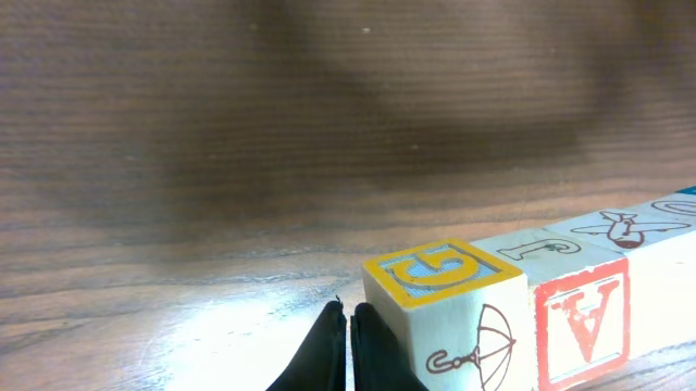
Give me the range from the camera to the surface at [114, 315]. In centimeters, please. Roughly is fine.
Around 14 centimeters.
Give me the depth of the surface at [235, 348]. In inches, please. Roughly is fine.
Roughly 6 inches from the viewpoint.
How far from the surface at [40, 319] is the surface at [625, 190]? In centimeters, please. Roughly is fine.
I get 30 centimeters.
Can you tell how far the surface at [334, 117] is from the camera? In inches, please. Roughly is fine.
Estimated at 6 inches.
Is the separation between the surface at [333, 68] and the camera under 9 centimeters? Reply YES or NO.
NO
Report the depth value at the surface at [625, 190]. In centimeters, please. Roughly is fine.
Its depth is about 21 centimeters.
